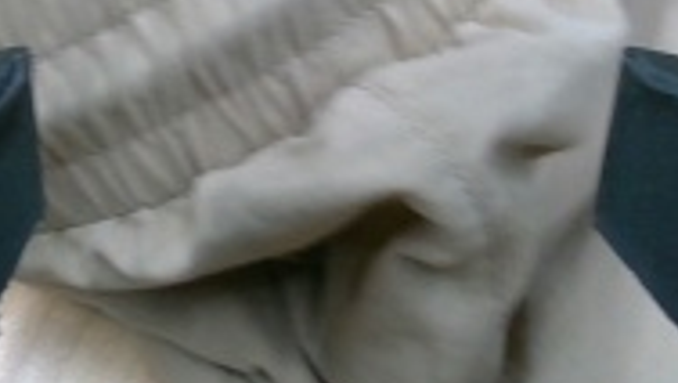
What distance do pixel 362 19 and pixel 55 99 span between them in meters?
0.060

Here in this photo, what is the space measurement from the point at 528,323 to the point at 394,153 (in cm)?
6.3

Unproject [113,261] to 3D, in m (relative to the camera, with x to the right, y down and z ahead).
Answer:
(-0.043, 0.013, 0.147)

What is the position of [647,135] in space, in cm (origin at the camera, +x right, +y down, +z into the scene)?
(3.5, -0.7, 9.3)

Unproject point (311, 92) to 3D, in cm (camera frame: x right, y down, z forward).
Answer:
(-0.5, -1.9, 14.5)

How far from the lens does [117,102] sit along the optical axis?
12.9 cm

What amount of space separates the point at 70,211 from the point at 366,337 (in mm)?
61

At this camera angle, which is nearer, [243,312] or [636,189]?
[636,189]

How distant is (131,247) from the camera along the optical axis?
0.146 metres

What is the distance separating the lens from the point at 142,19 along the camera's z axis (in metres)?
0.128

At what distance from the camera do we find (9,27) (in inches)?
4.68

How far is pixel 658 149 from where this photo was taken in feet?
0.299

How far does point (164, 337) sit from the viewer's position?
0.564ft

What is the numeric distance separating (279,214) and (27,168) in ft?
0.154

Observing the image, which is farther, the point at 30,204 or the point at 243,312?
the point at 243,312

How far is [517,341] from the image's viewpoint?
16.9cm

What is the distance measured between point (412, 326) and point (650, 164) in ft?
0.190

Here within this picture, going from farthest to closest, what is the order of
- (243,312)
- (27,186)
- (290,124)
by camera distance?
(243,312) > (290,124) > (27,186)

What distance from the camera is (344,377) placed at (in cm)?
15.1

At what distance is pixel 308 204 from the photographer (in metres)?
0.127

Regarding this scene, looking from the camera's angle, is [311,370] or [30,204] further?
[311,370]

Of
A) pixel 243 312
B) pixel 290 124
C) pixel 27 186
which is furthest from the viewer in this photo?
pixel 243 312

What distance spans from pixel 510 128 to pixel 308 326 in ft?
0.207
